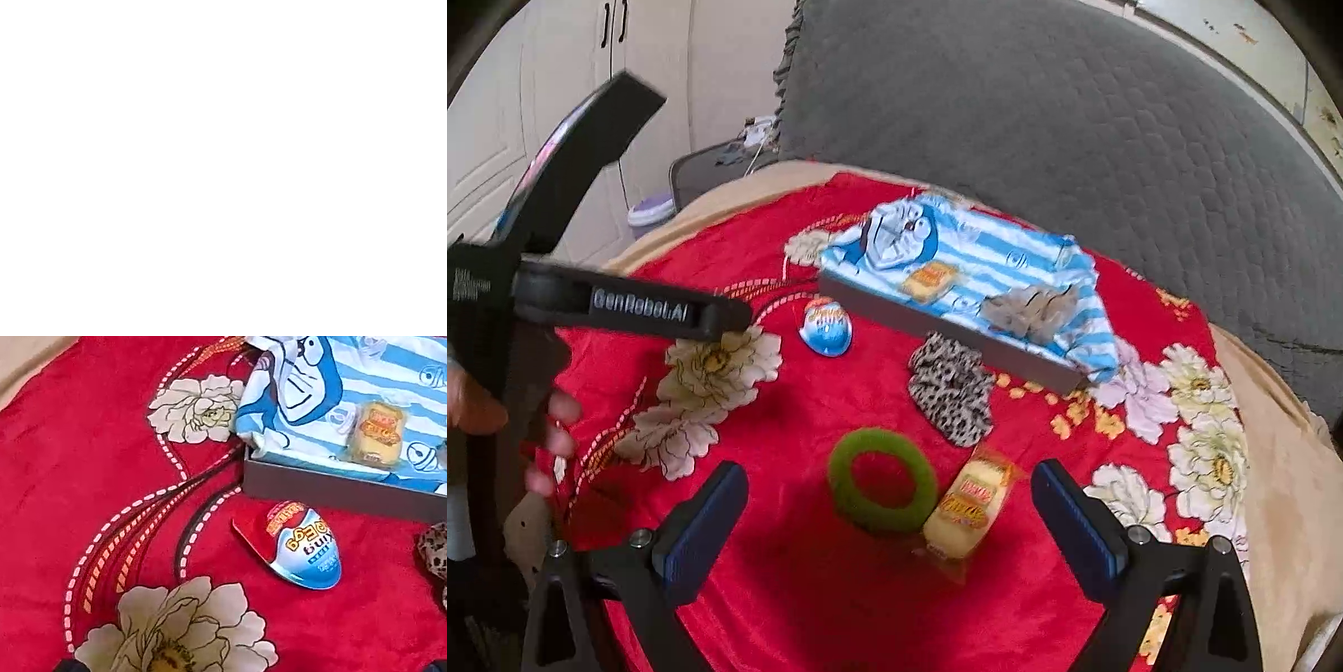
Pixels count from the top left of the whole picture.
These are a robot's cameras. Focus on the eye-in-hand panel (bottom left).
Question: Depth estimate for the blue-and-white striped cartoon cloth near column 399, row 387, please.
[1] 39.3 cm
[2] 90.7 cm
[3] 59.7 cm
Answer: [1]

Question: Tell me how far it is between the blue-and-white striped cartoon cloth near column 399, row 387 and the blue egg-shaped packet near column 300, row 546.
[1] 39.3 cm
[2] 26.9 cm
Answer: [2]

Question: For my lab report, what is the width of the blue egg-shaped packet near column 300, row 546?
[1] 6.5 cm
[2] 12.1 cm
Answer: [1]

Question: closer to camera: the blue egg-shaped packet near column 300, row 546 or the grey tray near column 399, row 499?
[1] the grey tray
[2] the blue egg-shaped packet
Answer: [2]

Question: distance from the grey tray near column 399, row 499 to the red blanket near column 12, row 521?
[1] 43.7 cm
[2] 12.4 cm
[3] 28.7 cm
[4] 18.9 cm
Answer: [3]

